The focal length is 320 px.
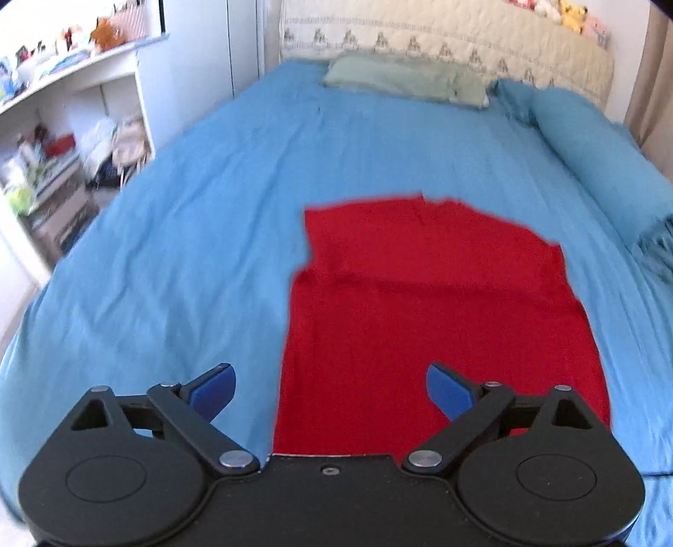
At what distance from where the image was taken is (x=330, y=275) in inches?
16.63

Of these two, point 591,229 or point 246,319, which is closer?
point 246,319

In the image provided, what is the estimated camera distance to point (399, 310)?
0.393 meters

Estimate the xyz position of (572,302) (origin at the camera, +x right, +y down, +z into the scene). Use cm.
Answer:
(38.5, 3.9, 40.8)

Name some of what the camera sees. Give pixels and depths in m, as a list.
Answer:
- red garment (425, 314): 0.390 m
- green pillow (403, 80): 1.053 m
- blue bed sheet (172, 236): 0.470 m
- quilted headboard (442, 35): 1.148 m

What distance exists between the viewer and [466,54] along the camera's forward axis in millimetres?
1180

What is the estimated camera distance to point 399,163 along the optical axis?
672 millimetres

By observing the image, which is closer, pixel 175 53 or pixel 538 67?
pixel 175 53

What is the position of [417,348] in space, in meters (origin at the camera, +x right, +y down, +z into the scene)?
(0.096, 0.088, 0.358)

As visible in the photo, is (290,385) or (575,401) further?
(290,385)

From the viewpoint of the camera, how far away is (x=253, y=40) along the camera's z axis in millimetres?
1310

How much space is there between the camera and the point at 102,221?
1.549 ft

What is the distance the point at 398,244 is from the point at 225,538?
461mm

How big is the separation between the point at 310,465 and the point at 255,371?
29.2 cm

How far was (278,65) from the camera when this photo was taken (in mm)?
1317

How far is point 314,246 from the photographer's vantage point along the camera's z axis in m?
0.464

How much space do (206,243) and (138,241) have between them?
12.7cm

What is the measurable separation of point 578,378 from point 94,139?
144.8cm
